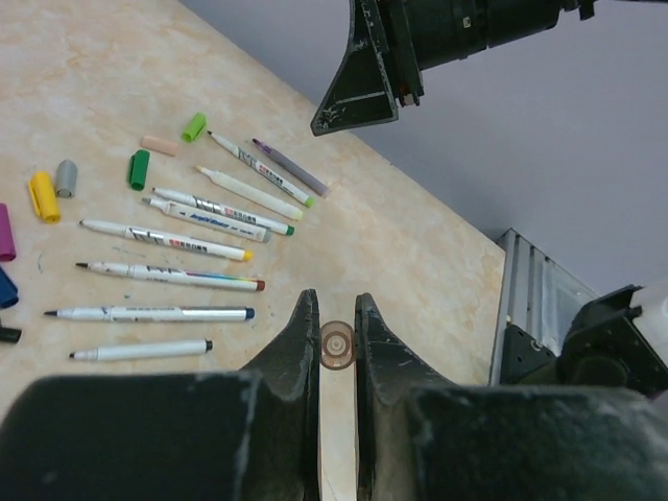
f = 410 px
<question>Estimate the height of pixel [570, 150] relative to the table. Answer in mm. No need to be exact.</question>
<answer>145 mm</answer>
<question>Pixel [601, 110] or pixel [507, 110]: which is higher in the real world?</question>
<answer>Pixel [601, 110]</answer>
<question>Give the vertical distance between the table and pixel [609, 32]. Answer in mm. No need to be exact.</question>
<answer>268 mm</answer>
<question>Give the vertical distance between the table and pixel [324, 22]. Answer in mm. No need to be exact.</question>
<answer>84 mm</answer>
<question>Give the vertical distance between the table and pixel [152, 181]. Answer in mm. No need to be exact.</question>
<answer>0 mm</answer>
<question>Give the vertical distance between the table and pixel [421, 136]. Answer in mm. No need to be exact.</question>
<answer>34 mm</answer>
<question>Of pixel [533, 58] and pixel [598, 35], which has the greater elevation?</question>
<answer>Pixel [598, 35]</answer>
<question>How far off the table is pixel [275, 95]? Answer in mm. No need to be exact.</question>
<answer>0 mm</answer>
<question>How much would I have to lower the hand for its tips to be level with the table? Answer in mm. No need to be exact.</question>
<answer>169 mm</answer>
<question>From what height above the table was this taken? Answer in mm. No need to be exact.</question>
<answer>277 mm</answer>
